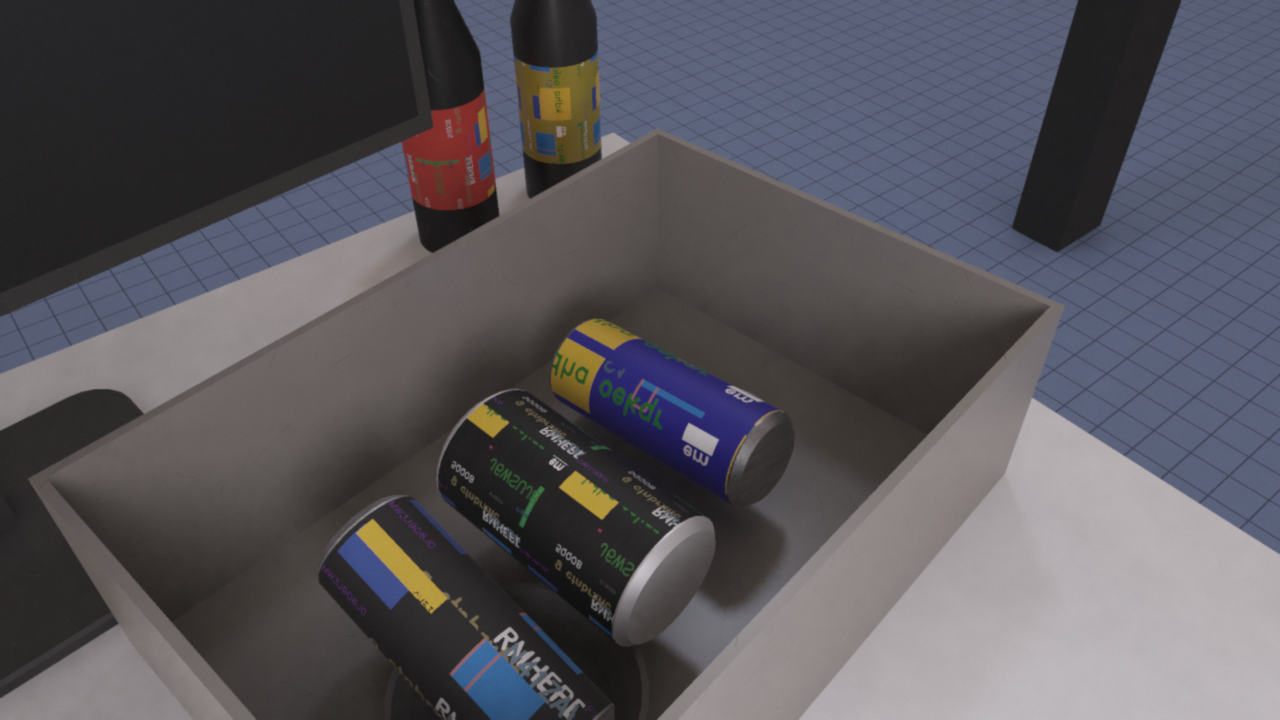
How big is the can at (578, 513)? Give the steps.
True span ≈ 13.2 cm
Endpoints: (460, 419), (688, 601)
Span in the image = √((688 - 460)² + (601 - 419)²) = 292 px
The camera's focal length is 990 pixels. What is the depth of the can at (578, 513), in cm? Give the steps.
Distance from the camera = focal length · true span / span in the image = 990 · 13.2 / 292 = 44.8 cm
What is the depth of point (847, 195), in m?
1.876
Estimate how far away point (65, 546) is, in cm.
50.9
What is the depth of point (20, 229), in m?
0.442
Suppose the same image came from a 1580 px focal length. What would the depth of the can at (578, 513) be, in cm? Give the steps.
Distance from the camera = focal length · true span / span in the image = 1580 · 13.2 / 292 = 71.4 cm
